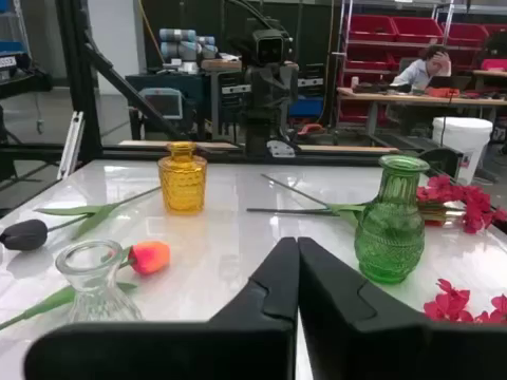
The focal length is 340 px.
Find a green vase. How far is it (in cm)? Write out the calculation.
Location: (389, 232)
Edge pixels: (387, 282), (394, 155)
Apparent span = √((394 − 387)² + (282 − 155)²) = 127 px
Physical span ≈ 13.6 cm
Depth = focal length × physical span ÷ apparent span = 340 × 13.6 ÷ 127 = 36.4 cm
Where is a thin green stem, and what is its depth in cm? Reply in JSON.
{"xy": [18, 318], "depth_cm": 28.8}
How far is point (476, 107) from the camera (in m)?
3.06
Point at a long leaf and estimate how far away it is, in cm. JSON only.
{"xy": [96, 220], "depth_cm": 46.6}
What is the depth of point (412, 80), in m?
3.37
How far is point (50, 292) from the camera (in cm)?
33.5
